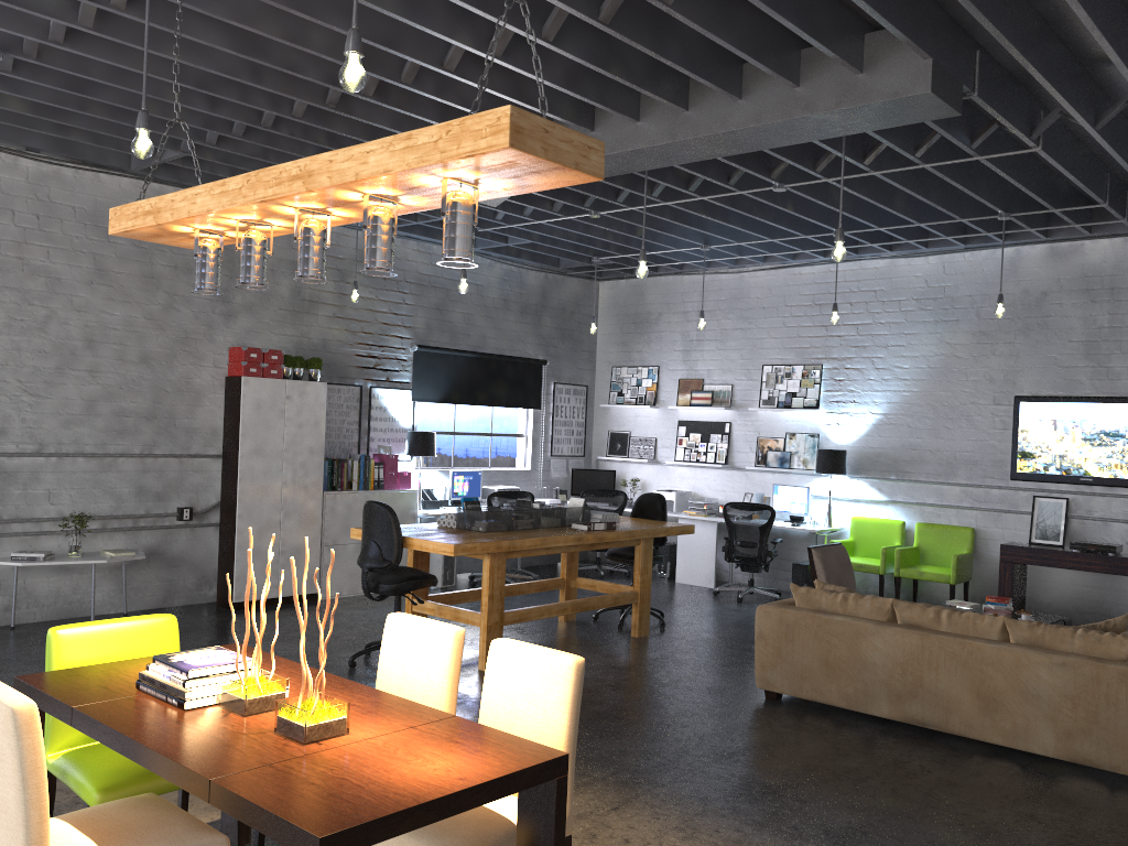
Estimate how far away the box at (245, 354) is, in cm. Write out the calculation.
Edge pixels: (228, 354), (262, 355)
True span ≈ 30.6 cm
Apparent span = √((262 − 228)² + (355 − 354)²) = 34 px
Focal length ≈ 980 px
Depth = focal length × true span / apparent span = 980 × 30.6 / 34 = 882.0 cm
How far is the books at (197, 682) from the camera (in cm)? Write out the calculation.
Edge pixels: (141, 672), (239, 675)
True span ≈ 32.6 cm
Apparent span = √((239 − 141)² + (675 − 672)²) = 98 px
Depth = focal length × true span / apparent span = 980 × 32.6 / 98 = 326.0 cm
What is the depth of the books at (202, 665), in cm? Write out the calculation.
Edge pixels: (151, 667), (237, 655)
True span ≈ 29.1 cm
Apparent span = √((237 − 151)² + (667 − 655)²) = 87 px
Depth = focal length × true span / apparent span = 980 × 29.1 / 87 = 327.8 cm
